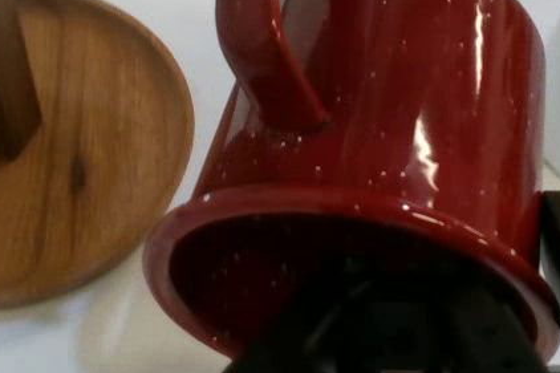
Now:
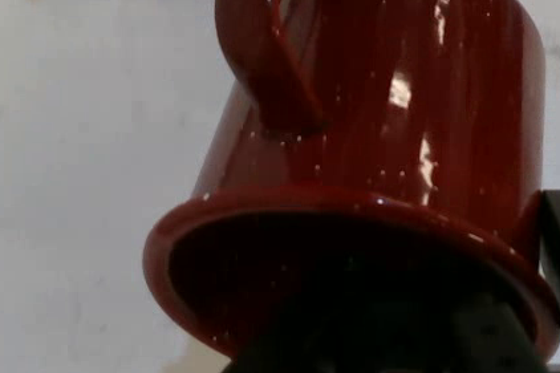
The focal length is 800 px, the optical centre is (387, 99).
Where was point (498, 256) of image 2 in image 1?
moved
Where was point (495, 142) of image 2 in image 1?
moved
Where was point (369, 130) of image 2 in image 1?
moved
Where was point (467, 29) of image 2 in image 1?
moved
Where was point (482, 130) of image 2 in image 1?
moved
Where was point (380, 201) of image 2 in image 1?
moved
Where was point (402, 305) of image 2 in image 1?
moved
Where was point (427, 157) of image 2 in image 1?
moved
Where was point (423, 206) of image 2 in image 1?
moved
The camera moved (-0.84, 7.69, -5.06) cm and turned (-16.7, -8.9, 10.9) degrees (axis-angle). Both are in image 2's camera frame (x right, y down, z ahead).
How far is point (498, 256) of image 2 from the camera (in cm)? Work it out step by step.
In image 1: it moved, so can't triangulate
Estimated depth ~ 13.7 cm
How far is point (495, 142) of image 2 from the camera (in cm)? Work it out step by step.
In image 1: it moved, so can't triangulate
Estimated depth ~ 15.5 cm
